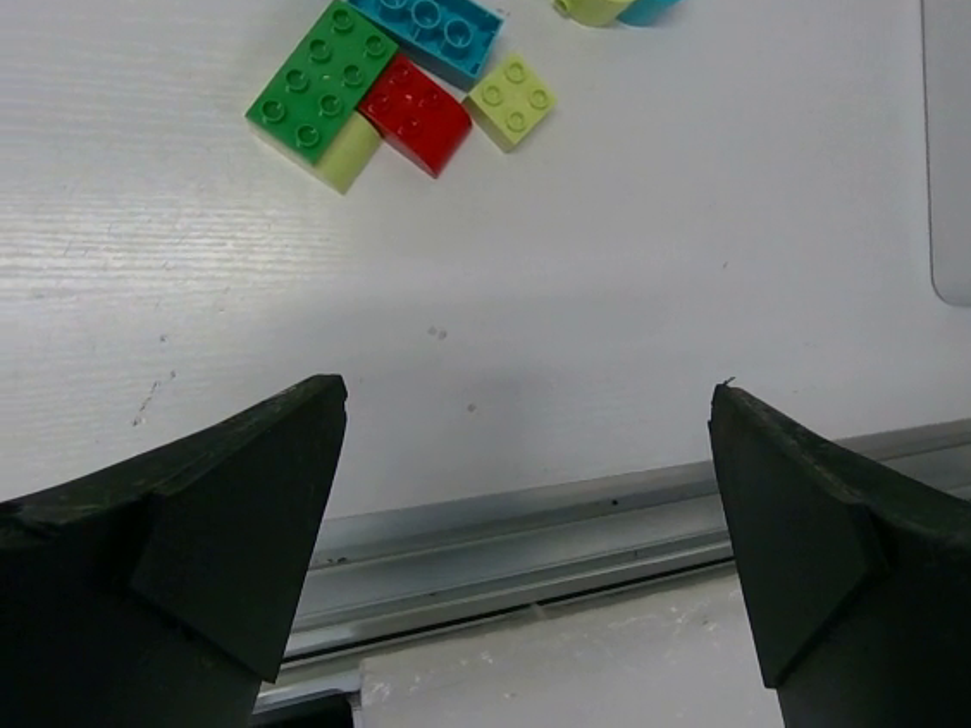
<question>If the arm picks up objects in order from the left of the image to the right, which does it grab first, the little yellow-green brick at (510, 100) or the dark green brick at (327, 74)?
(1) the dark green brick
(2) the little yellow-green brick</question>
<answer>(1)</answer>
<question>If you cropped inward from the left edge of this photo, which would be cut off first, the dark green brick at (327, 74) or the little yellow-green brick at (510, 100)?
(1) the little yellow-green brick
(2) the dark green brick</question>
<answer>(2)</answer>
